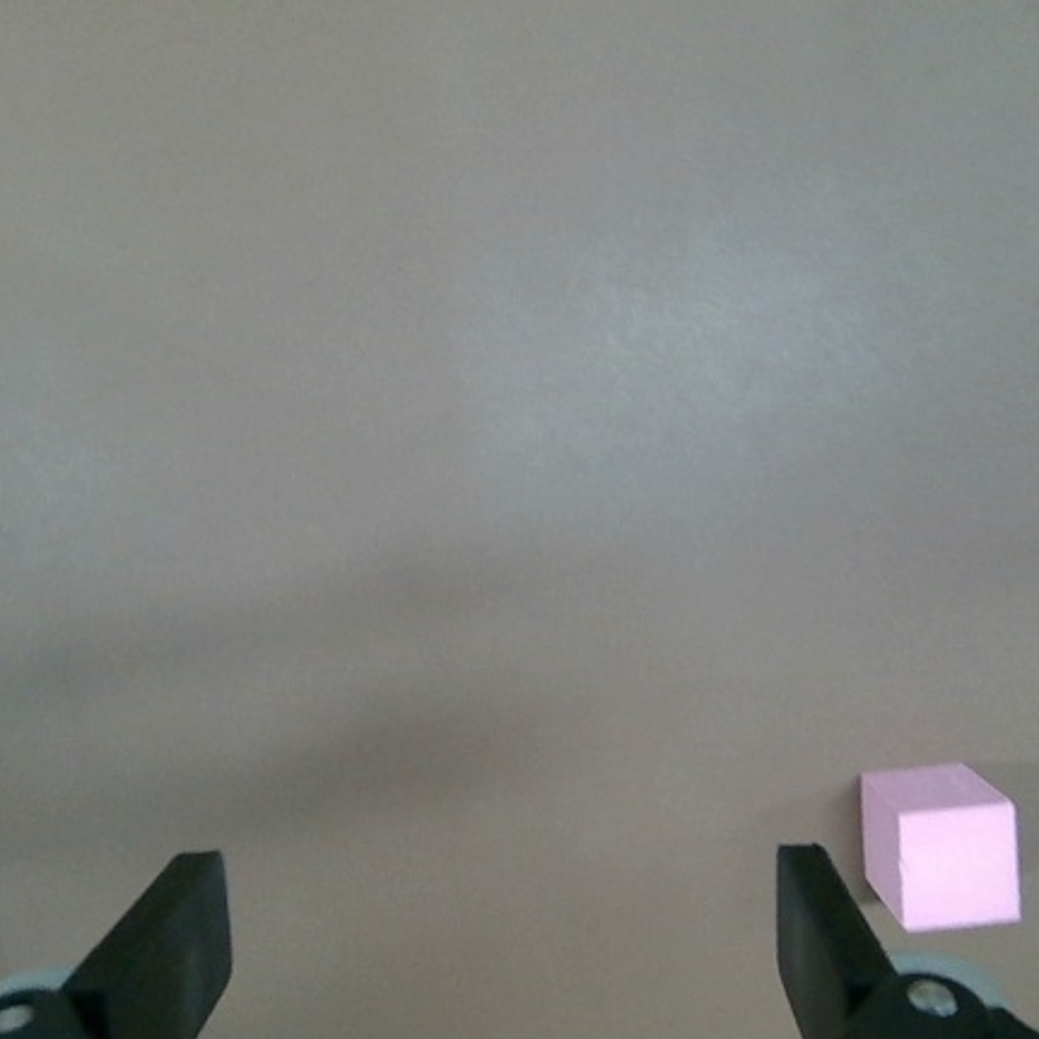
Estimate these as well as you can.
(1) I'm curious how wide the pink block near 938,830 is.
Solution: 7.9 centimetres
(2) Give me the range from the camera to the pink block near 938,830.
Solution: 46.7 centimetres
